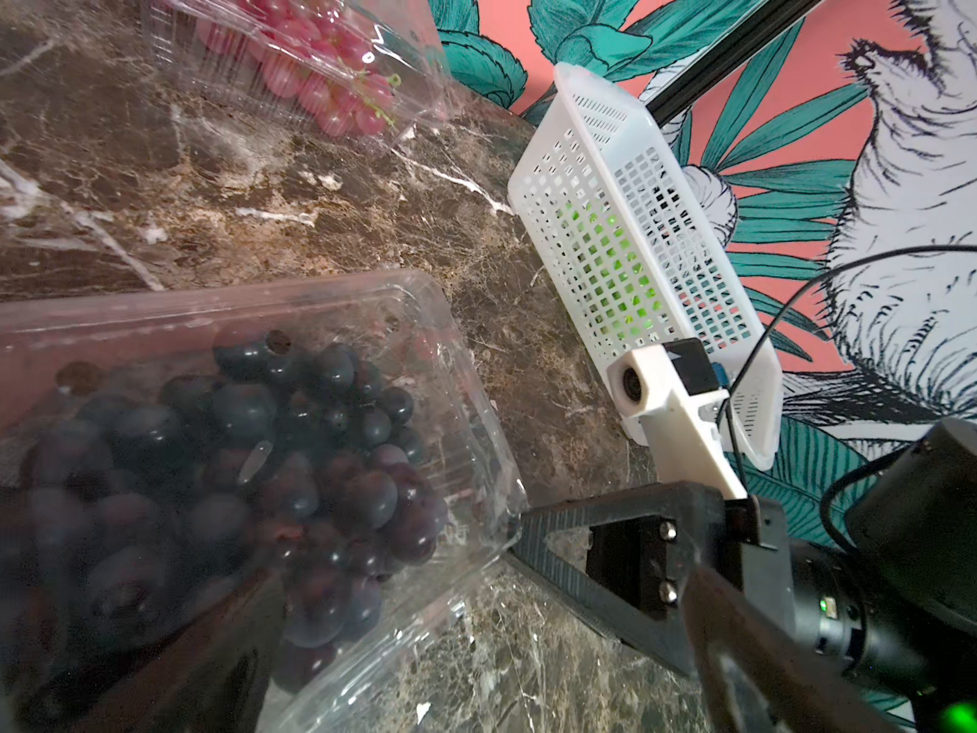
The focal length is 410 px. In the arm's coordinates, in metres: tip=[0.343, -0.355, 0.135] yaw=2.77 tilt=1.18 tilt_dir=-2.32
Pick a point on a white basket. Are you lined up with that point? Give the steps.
White basket: pixel (600, 194)
Where the gripper would land if it went straight down: (288, 608)
Gap right in the picture: about 0.137 m
Gap up in the picture: about 0.260 m
Picture right, in the arm's axes = (cos(yaw), sin(yaw)) = (cos(2.77), sin(2.77)) = (-0.932, 0.363)
Picture up, in the arm's axes = (-sin(yaw), cos(yaw)) = (-0.363, -0.932)
Move = gap right * picture right + gap up * picture up = 0.137 * (-0.932, 0.363) + 0.260 * (-0.363, -0.932) = (-0.222, -0.193) m
New position = tip + move = (0.343, -0.355) + (-0.222, -0.193) = (0.121, -0.548) m
Length of the move = sqrt((-0.222)^2 + (-0.193)^2) = 0.294 m
Lined up (within 0.02 m)? 0.294 >= 0.02, so no
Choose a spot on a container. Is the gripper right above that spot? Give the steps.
Container: pixel (336, 67)
Where the gripper would land if it went straight down: (288, 608)
Gap right in the picture: about -0.055 m (measured parallel to the ground, though from here the point appears right of the landing spot)
Gap up in the picture: about 0.235 m
Picture right, in the arm's axes = (cos(yaw), sin(yaw)) = (cos(2.77), sin(2.77)) = (-0.932, 0.363)
Picture up, in the arm's axes = (-sin(yaw), cos(yaw)) = (-0.363, -0.932)
Move = gap right * picture right + gap up * picture up = -0.055 * (-0.932, 0.363) + 0.235 * (-0.363, -0.932) = (-0.034, -0.239) m
New position = tip + move = (0.343, -0.355) + (-0.034, -0.239) = (0.309, -0.594) m
Length of the move = sqrt((-0.034)^2 + (-0.239)^2) = 0.241 m
Lined up (within 0.02 m)? 0.241 >= 0.02, so no
